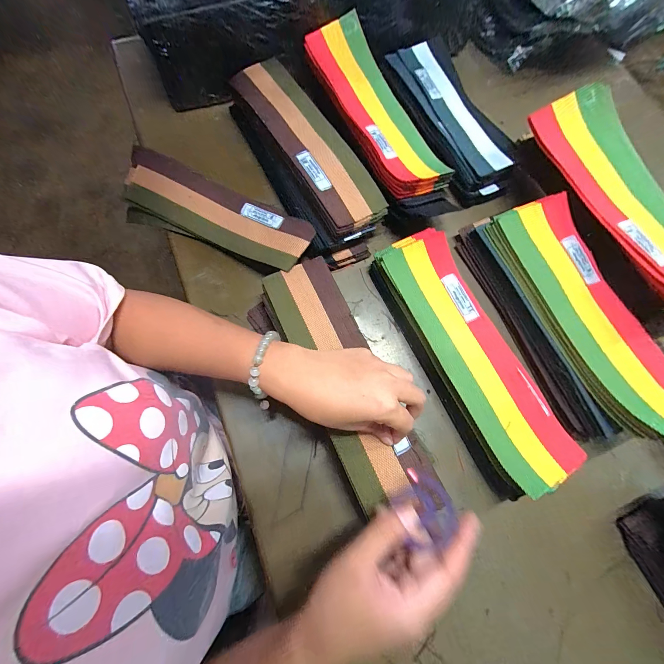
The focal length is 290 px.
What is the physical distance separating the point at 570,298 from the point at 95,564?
0.492 meters

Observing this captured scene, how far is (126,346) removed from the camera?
10.37 inches

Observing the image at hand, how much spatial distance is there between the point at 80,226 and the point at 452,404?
0.570 metres

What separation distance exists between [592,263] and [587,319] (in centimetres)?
6.9

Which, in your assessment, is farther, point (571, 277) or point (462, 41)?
point (462, 41)

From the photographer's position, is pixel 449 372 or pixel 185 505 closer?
pixel 185 505

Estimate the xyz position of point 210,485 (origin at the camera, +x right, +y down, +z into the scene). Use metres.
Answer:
(-0.130, 0.165, 0.310)

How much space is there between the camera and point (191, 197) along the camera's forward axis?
1.317 feet

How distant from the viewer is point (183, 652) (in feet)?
0.619

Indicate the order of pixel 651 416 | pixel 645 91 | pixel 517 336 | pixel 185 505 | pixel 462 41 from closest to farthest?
1. pixel 185 505
2. pixel 651 416
3. pixel 517 336
4. pixel 462 41
5. pixel 645 91

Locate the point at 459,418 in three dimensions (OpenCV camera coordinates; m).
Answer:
(0.149, 0.101, 0.338)

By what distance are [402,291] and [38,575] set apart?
354 millimetres

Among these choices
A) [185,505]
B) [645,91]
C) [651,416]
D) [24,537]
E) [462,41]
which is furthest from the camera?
[645,91]

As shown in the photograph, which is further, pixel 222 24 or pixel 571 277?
pixel 222 24

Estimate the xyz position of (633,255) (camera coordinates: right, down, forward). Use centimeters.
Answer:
(32.0, -8.2, 30.7)

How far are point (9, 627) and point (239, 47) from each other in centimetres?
64.5

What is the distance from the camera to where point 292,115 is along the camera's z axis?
0.379 meters

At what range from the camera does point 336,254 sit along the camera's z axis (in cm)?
38.8

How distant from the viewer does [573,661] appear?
0.944 feet

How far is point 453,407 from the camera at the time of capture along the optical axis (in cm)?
34.1

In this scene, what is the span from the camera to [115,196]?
42.1cm

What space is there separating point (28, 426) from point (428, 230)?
0.392 metres

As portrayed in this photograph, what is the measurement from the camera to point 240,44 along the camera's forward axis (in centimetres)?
43.4
